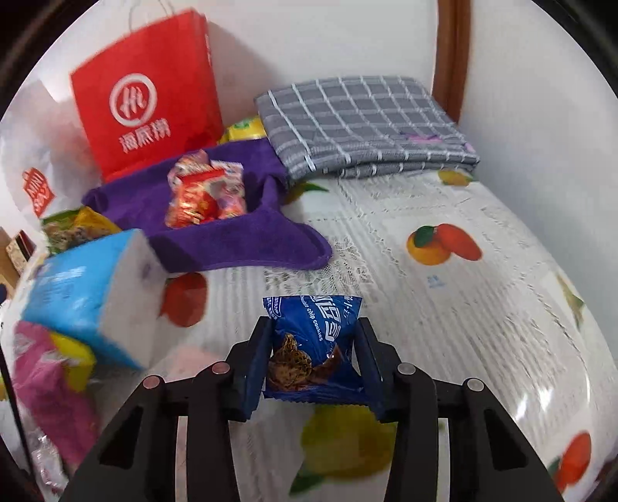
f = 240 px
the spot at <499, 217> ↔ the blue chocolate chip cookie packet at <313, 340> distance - 26.5cm.
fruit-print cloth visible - Yep.
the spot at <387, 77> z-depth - 34.8cm.
